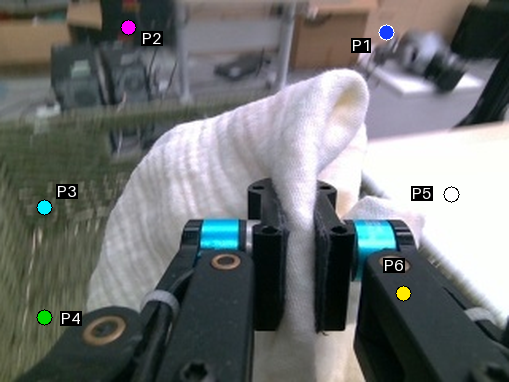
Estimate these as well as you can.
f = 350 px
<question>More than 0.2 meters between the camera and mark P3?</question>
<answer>yep</answer>
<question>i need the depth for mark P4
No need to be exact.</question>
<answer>approx. 0.27 meters</answer>
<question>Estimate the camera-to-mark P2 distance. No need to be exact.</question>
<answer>approx. 2.38 meters</answer>
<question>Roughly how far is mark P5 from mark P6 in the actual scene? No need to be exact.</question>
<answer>approx. 0.44 meters</answer>
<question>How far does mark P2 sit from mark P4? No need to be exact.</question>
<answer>approx. 2.54 meters</answer>
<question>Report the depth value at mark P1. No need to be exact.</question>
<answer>approx. 2.86 meters</answer>
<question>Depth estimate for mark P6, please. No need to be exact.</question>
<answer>approx. 0.06 meters</answer>
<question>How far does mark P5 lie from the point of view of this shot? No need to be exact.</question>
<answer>approx. 0.44 meters</answer>
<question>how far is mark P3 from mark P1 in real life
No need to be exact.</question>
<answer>approx. 3.15 meters</answer>
